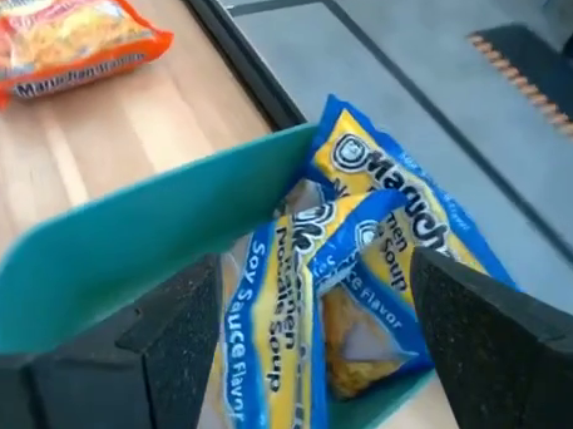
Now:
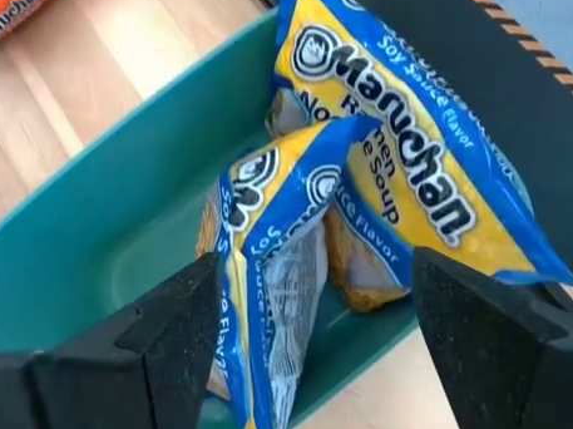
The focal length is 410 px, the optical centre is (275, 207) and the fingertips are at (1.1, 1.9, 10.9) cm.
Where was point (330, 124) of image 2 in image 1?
[373, 194]
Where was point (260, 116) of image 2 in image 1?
[266, 208]
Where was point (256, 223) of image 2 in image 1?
[319, 249]
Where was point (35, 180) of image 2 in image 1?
[27, 218]
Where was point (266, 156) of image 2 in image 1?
[324, 206]
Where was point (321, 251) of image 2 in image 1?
[322, 324]
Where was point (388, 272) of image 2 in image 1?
[389, 339]
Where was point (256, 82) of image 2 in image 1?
[273, 179]
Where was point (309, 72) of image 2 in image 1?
[345, 165]
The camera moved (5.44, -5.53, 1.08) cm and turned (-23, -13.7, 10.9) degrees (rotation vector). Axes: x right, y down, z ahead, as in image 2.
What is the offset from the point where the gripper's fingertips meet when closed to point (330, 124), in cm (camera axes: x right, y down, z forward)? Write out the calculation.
In image 1: (373, 194)
Lens distortion: small
Corrected for the turn = (373, 194) rotated by (23, 13.7, -10.9) degrees = (482, -28)
Disparity in x = 482 - 330 = 152 px
Pixels from centre = 482 - 275 = 207 px
Depth = (focal length · move right - pixels from centre · move ahead) / disparity = (410 · 5.44 - 207 · 1.08) / 152 = (2230.4 - 223.56) / 152 = 2006.84 / 152 = 13.2 cm
Right of the camera = (x - centre x) · depth / focal length = (330 - 275) · 13.2 / 410 = 1.8 cm
Down from the camera = (y - centre y) · depth / focal length = (124 - 207) · 13.2 / 410 = -2.7 cm
Offset = (right, down, depth) - fingertips = (1.8, -2.7, 13.2) - (1.1, 1.9, 10.9) = (0.7, -4.6, 2.3) cm
Is that point where the fingertips would close? no
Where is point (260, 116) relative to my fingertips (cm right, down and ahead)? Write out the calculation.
In image 1: (266, 208)
Lens distortion: small
Corrected for the turn = (266, 208) rotated by (23, 13.7, -10.9) degrees = (353, 24)
Disparity in x = 353 - 260 = 93 px
Pixels from centre = 353 - 275 = 78 px
Depth = (focal length · move right - pixels from centre · move ahead) / disparity = (410 · 5.44 - 78 · 1.08) / 93 = (2230.4 - 84.24) / 93 = 2146.16 / 93 = 23.1 cm
Right of the camera = (x - centre x) · depth / focal length = (260 - 275) · 23.1 / 410 = -0.8 cm
Down from the camera = (y - centre y) · depth / focal length = (116 - 207) · 23.1 / 410 = -5.1 cm
Offset = (right, down, depth) - fingertips = (-0.8, -5.1, 23.1) - (1.1, 1.9, 10.9) = (-1.9, -7.0, 12.2) cm
Is that point where the fingertips would close? no
